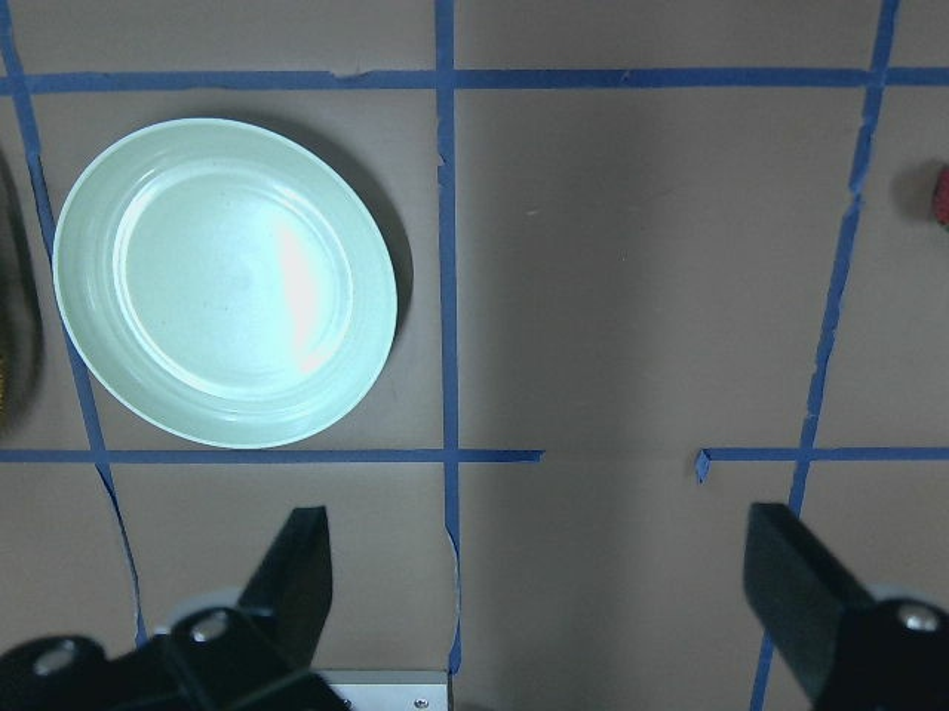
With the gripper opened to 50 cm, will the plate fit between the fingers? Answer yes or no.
yes
